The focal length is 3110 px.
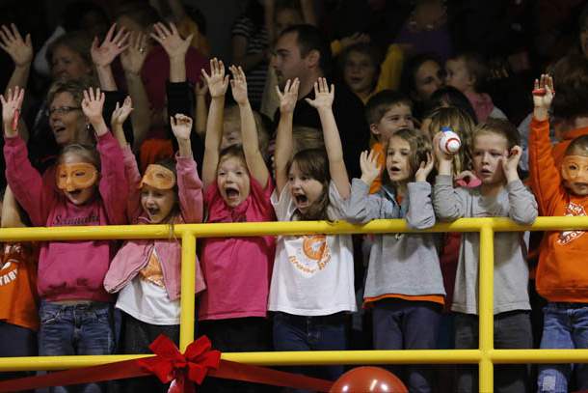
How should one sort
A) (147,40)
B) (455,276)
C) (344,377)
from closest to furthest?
(344,377)
(455,276)
(147,40)

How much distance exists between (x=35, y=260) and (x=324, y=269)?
1.67 m

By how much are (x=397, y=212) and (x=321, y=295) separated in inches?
22.7

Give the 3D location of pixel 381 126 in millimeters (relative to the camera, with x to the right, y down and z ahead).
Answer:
(477, -384, 17016)

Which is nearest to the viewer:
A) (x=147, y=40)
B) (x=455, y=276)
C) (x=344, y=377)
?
(x=344, y=377)

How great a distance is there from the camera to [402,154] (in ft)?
49.9

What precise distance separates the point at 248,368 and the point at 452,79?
4.11m

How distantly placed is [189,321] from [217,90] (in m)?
1.49

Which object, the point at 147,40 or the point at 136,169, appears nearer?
the point at 136,169

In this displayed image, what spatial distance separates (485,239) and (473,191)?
709 millimetres

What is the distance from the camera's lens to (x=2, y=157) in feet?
60.2

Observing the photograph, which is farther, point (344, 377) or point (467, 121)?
point (467, 121)

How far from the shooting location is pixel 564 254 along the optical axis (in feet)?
48.9

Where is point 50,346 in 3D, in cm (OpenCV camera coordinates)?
(-120, 74, 1534)

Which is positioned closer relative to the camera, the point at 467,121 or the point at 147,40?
the point at 467,121

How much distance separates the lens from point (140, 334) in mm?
15383

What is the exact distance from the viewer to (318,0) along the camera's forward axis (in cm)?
2141

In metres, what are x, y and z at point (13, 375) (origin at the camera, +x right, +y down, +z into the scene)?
(-1.45, 0.92, 16.08)

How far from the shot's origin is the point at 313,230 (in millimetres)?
14914

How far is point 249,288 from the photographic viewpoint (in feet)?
50.0

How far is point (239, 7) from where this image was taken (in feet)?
72.1

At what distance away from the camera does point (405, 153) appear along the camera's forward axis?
15.2m

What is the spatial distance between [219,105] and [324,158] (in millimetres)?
747
